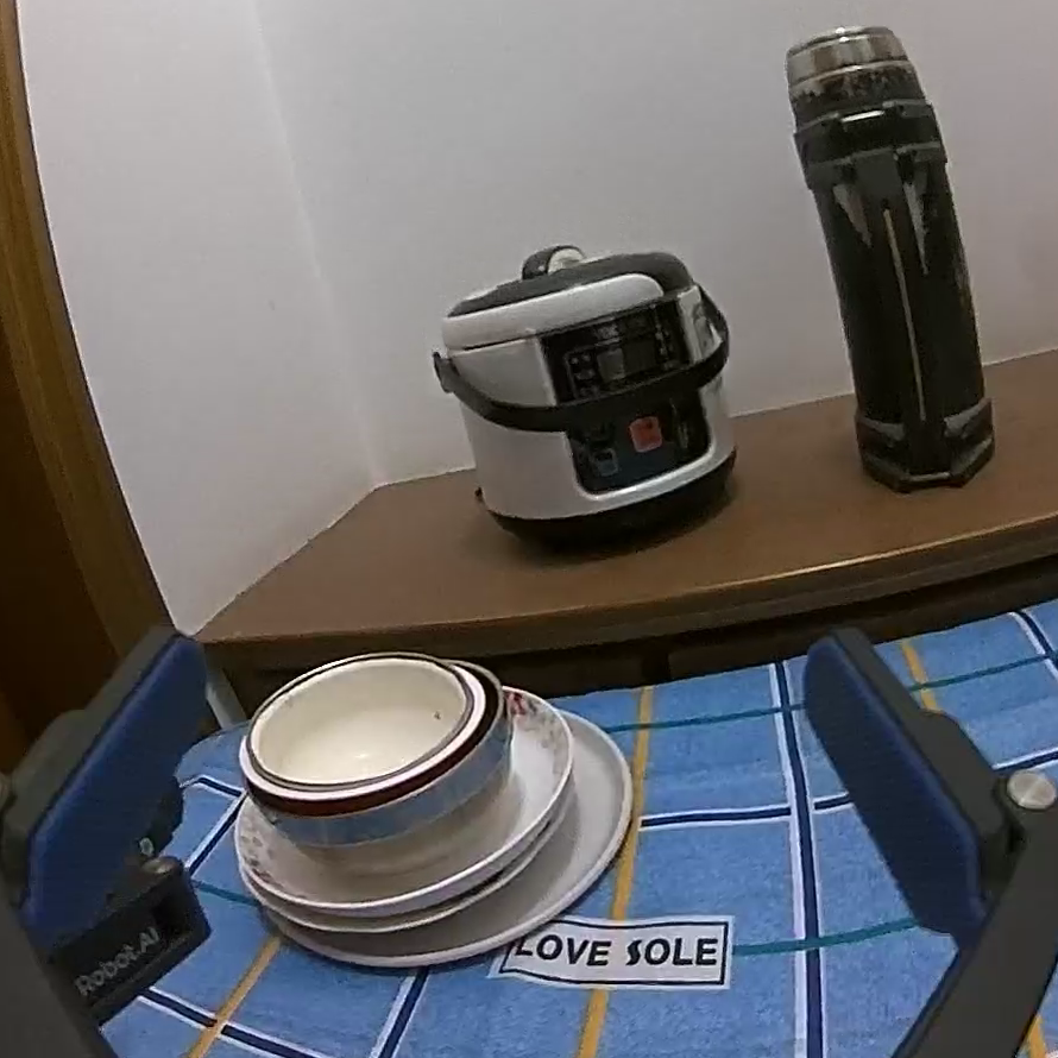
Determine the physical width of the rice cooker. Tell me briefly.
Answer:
202 mm wide.
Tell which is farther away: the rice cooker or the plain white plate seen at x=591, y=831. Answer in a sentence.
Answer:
The rice cooker is deeper.
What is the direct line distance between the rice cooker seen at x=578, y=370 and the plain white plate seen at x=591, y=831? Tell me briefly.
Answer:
294 mm
